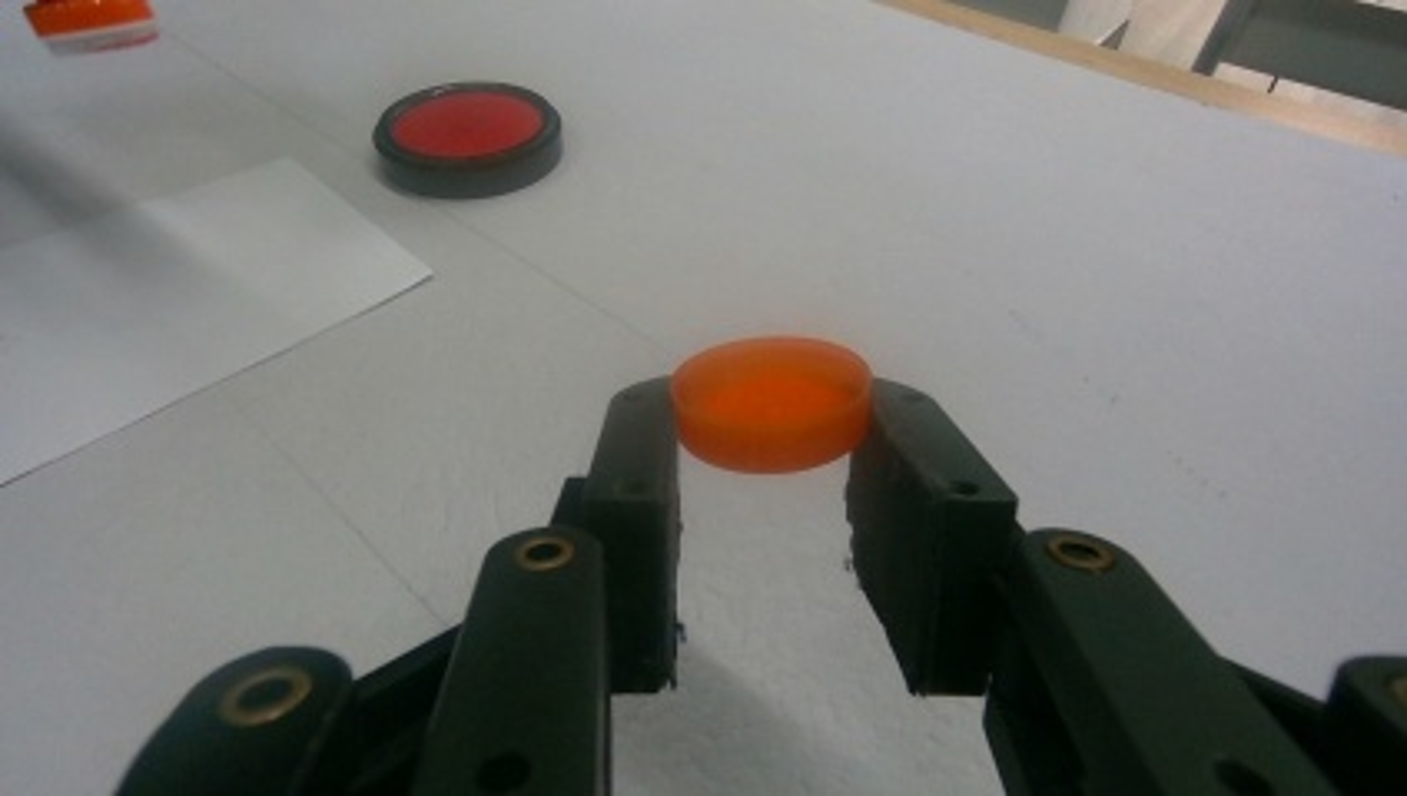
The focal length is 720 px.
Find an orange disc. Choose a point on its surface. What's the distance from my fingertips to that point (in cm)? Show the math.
Where the fingertips would meet: pixel (759, 439), depth ~ 11.2 cm
Orange disc: pixel (768, 393), depth ~ 10.4 cm
Ahead = object depth - fingertip depth = 10.4 - 11.2 = -0.8 cm
Right of the fingertips ~ 0.1 cm
Down from the fingertips ~ -0.7 cm
Total distance = sqrt(ahead**2 + right**2 + down**2) = sqrt((-0.8)**2 + 0.1**2 + (-0.7)**2) = 1.1 cm
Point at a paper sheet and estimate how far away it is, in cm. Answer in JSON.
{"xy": [157, 296], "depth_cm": 21.5}
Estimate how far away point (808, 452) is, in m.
0.094
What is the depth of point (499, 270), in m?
0.230
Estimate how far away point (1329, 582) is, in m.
0.162
